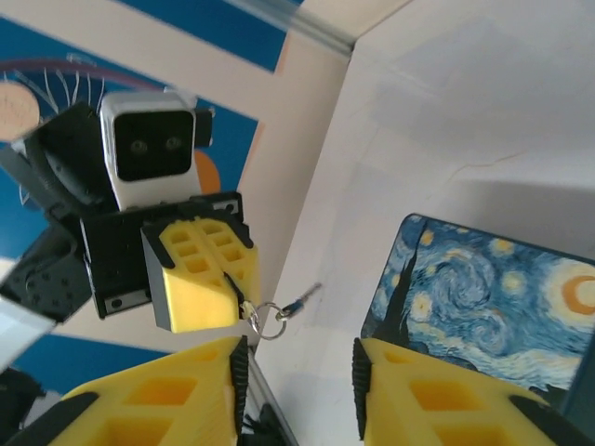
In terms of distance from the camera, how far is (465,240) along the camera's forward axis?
0.26 metres

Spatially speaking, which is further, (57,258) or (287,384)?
(287,384)

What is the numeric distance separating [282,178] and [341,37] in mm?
345

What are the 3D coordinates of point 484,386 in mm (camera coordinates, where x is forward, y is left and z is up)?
(65, -34, -30)

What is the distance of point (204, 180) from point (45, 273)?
0.52 m

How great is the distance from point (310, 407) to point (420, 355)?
0.49 m

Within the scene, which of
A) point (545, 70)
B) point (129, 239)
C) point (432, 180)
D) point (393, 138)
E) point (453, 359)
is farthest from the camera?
point (393, 138)

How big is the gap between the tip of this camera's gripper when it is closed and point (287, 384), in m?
0.56

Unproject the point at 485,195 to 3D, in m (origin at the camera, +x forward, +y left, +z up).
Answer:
(0.346, -0.183, 0.025)

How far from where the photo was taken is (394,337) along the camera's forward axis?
0.29 metres

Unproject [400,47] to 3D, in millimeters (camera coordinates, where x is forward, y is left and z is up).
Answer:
(587, -171, 282)

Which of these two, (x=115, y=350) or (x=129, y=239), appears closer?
(x=129, y=239)

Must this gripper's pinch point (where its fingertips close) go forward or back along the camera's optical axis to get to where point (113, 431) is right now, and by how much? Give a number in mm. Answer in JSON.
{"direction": "back", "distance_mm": 36}

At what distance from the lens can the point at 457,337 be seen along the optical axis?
24.0 cm

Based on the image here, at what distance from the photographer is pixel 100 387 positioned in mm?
65

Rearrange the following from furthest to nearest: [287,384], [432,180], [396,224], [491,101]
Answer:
[287,384] → [396,224] → [432,180] → [491,101]

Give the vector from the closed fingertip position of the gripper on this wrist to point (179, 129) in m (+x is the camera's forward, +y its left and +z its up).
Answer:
(0.103, 0.064, 0.084)

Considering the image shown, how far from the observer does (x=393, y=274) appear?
12.54 inches

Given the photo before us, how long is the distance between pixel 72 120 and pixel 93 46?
1.830 feet

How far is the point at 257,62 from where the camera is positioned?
78.2cm

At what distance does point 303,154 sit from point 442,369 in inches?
30.96

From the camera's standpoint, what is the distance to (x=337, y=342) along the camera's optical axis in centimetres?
50.2

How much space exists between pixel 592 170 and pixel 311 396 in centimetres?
42.9

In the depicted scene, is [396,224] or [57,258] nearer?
[57,258]

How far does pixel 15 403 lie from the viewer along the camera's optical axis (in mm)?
396

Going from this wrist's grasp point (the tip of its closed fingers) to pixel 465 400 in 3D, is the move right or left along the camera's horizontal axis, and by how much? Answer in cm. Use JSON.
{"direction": "right", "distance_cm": 2.8}

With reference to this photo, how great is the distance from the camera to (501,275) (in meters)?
0.22
